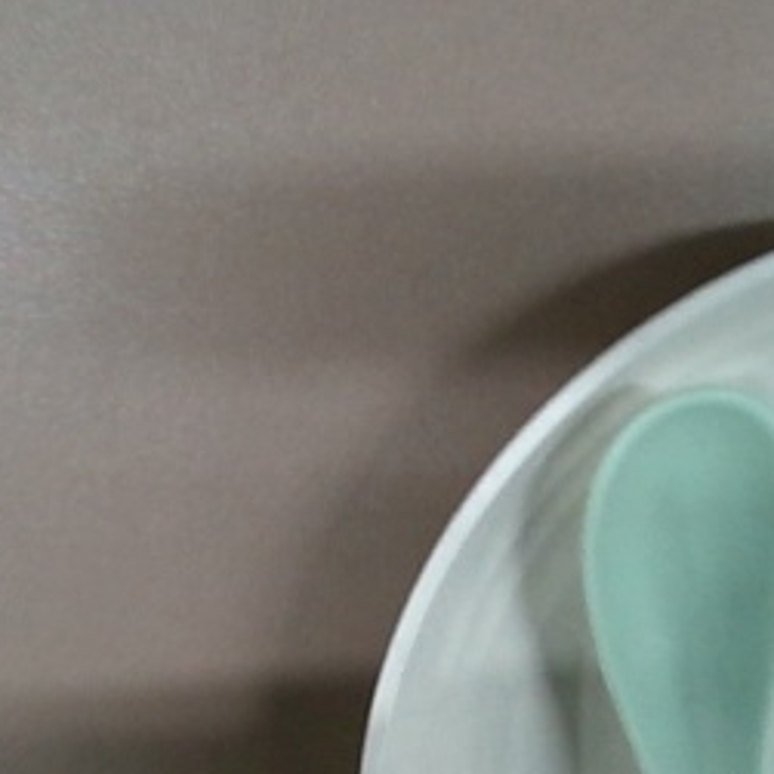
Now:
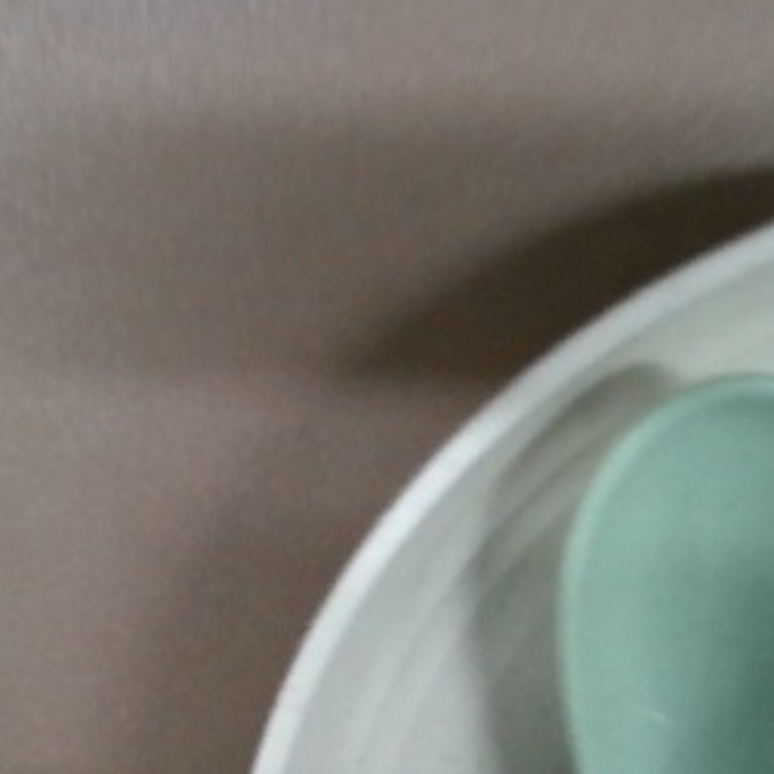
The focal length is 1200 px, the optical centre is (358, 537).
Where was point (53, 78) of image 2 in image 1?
[151, 218]
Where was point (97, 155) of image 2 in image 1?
[184, 269]
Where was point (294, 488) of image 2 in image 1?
[340, 494]
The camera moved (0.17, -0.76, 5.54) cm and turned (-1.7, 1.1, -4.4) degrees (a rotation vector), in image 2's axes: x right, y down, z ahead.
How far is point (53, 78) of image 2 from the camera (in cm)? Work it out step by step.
In image 1: (151, 218)
Lens distortion: small
With the camera's turn undone = (151, 218) rotated by (1.7, -1.1, 4.4) degrees = (152, 162)
Shift in x = 152 - 53 = 99 px
Pixels from centre = 152 - 358 = -206 px
Depth = (focal length * move right - pixels from centre * move ahead) / shift = (1200 * 0.17 - (-206) * 5.54) / 99 = (204 - (-1141.24)) / 99 = 1345.24 / 99 = 13.6 cm
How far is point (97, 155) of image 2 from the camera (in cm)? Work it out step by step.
In image 1: (184, 269)
Lens distortion: small
With the camera's turn undone = (184, 269) rotated by (1.7, -1.1, 4.4) degrees = (182, 217)
Shift in x = 182 - 97 = 85 px
Pixels from centre = 182 - 358 = -176 px
Depth = (focal length * move right - pixels from centre * move ahead) / shift = (1200 * 0.17 - (-176) * 5.54) / 85 = (204 - (-975.04)) / 85 = 1179.04 / 85 = 13.9 cm
